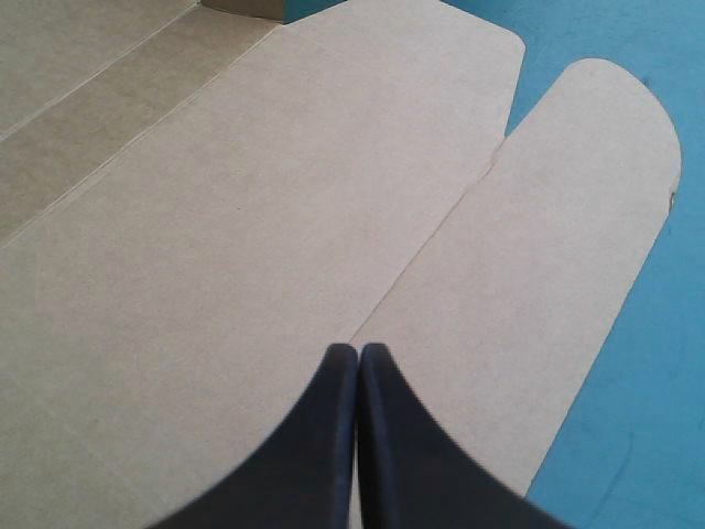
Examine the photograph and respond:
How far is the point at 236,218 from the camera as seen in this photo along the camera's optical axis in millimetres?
315

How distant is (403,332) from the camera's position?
269 mm

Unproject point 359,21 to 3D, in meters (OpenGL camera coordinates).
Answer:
(0.006, 0.164, -0.411)

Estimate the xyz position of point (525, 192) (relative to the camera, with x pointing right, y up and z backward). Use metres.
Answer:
(0.102, 0.027, -0.317)

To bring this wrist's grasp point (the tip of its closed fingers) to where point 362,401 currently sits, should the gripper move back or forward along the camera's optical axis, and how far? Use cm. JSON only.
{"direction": "back", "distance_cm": 2.5}

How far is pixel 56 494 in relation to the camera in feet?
0.763

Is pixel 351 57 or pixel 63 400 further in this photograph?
pixel 351 57

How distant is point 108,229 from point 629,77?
34.5cm

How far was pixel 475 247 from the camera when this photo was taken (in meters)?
0.298

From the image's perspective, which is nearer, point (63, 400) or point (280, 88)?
point (63, 400)

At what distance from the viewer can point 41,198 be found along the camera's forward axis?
0.329 metres

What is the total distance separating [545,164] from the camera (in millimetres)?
328

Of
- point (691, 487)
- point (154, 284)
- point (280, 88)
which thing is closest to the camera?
point (691, 487)

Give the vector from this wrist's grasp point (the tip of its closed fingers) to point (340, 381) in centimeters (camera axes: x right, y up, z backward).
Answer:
(-0.3, 0.6, 2.4)

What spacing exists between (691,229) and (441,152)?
143 mm

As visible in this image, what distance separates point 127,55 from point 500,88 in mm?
265

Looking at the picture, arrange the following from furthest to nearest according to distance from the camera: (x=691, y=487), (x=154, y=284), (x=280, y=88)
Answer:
1. (x=280, y=88)
2. (x=154, y=284)
3. (x=691, y=487)

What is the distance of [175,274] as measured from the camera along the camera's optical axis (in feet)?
0.966

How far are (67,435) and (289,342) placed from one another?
0.106 meters

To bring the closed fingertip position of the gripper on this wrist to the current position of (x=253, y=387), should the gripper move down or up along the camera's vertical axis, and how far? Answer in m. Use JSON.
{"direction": "down", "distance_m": 0.038}

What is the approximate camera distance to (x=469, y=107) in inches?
14.13

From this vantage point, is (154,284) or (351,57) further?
(351,57)

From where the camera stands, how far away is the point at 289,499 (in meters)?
0.065

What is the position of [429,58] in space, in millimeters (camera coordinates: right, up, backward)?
(55, 127, -386)

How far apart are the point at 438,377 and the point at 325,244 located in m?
0.095

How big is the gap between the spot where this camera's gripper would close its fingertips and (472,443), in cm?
13.8

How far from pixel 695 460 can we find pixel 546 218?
133 millimetres
